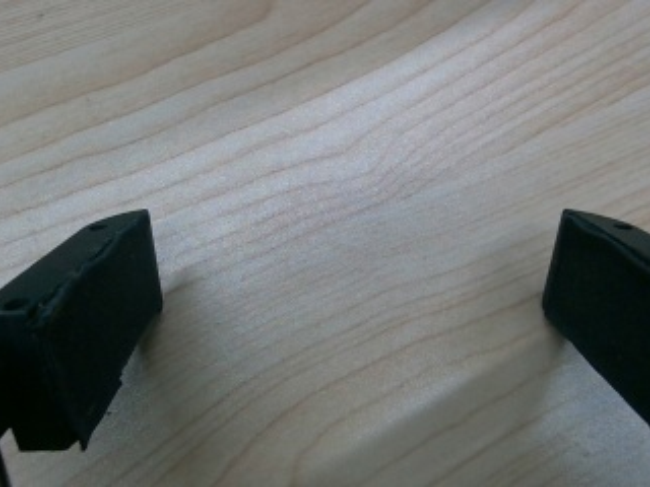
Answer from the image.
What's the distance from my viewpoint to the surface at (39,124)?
11.8 centimeters
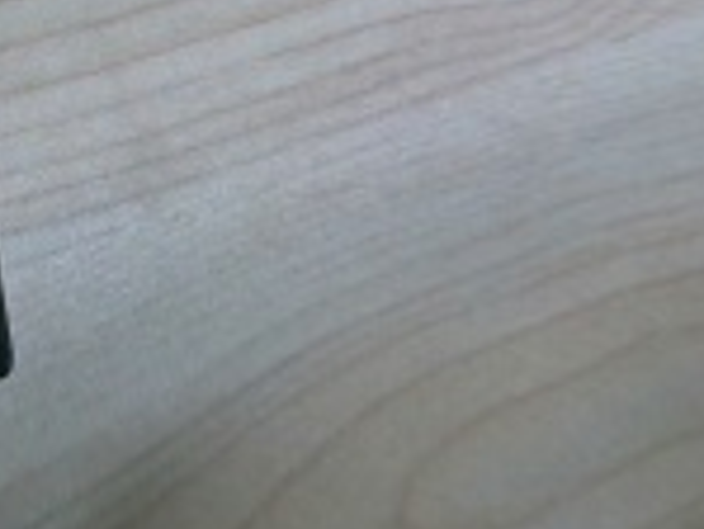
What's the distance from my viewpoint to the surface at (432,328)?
12.1 centimeters
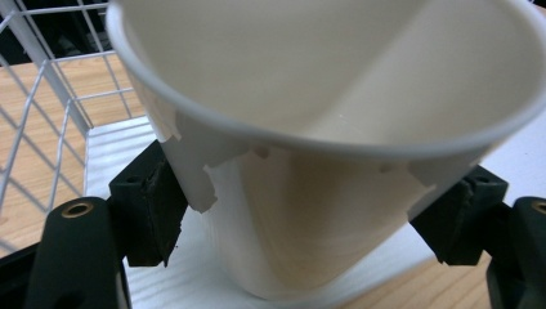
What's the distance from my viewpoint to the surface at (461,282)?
13.5 centimeters
